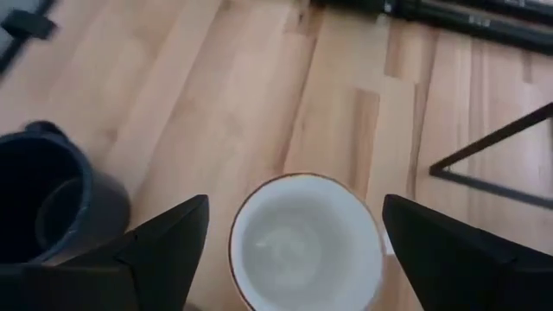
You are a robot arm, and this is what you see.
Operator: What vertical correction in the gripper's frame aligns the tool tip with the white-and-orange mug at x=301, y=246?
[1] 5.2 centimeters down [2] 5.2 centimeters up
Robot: 1
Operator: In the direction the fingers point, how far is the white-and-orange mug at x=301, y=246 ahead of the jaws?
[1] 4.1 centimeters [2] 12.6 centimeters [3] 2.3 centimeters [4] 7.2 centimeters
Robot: 1
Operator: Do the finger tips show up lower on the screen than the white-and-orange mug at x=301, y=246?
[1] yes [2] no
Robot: 2
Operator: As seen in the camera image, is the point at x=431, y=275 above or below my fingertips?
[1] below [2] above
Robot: 1
